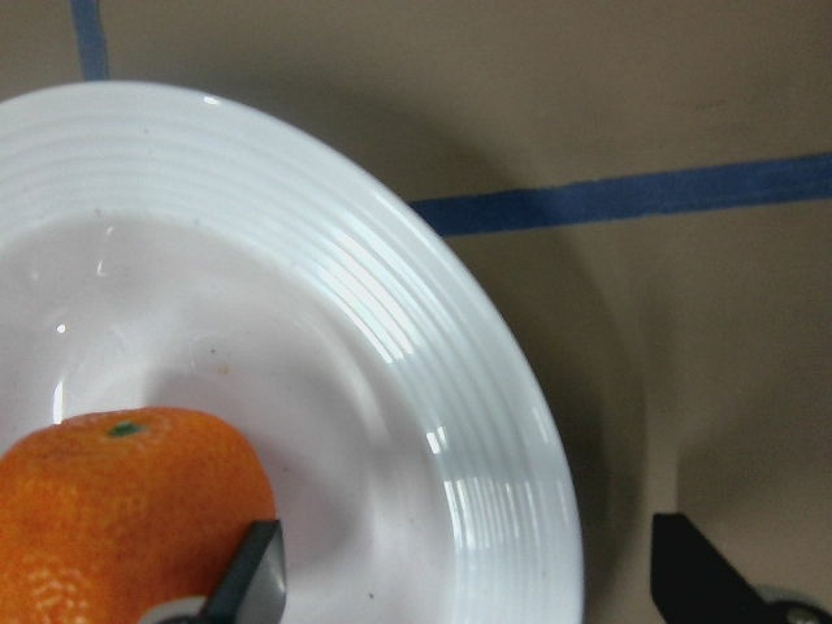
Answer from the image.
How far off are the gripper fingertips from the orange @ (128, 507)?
3.2 in.
